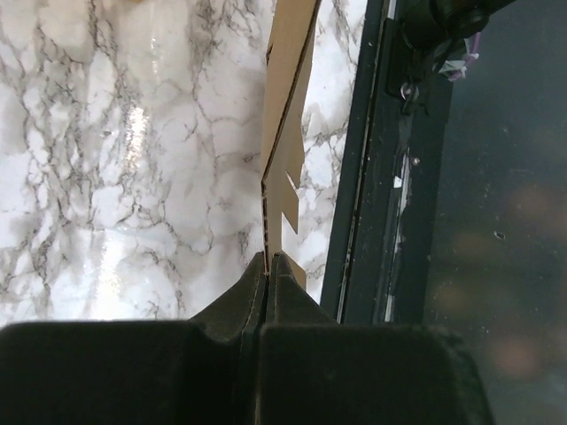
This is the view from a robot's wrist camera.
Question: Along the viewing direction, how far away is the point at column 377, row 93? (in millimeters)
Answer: About 476 mm

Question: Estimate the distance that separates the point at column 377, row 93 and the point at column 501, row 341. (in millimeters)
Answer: About 431 mm

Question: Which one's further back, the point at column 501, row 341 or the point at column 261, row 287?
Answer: The point at column 501, row 341

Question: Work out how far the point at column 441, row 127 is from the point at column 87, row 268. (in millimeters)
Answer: About 497 mm

